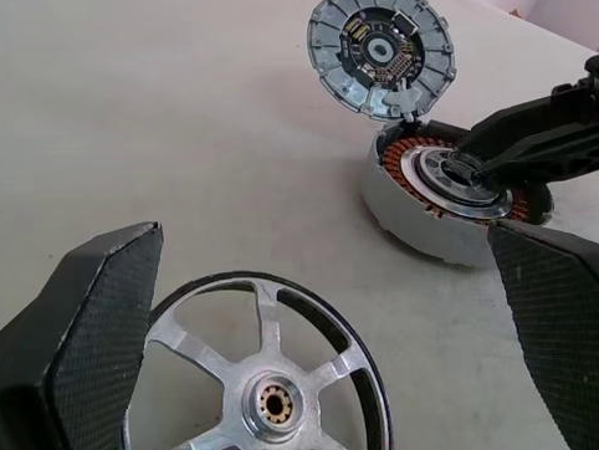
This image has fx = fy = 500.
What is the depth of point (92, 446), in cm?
6.7
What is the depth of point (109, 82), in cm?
26.9
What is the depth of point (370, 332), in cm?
18.3
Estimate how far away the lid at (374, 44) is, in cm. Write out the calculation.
Actual span ~ 7.8 cm
Endpoints: (324, 0), (437, 100)
Span in pixels = sqrt((437 - 324)**2 + (100 - 0)**2) = 151 px
Distance = focal length * actual span / span in pixels = 500 * 7.8 / 151 = 25.8 cm
